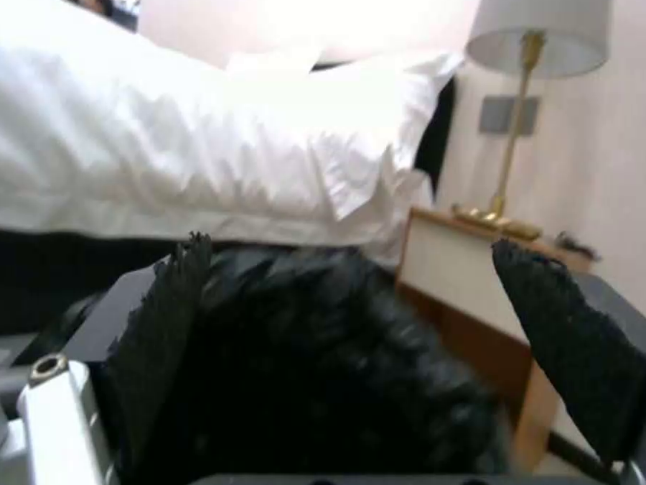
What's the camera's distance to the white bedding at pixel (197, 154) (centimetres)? 61.2 centimetres
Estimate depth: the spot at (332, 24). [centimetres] 168.7 centimetres
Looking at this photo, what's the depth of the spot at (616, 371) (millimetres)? 77 millimetres
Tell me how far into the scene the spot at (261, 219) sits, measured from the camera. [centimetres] 72.8 centimetres
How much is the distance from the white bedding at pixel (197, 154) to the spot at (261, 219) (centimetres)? 16.8 centimetres
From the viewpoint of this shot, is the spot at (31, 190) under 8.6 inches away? no
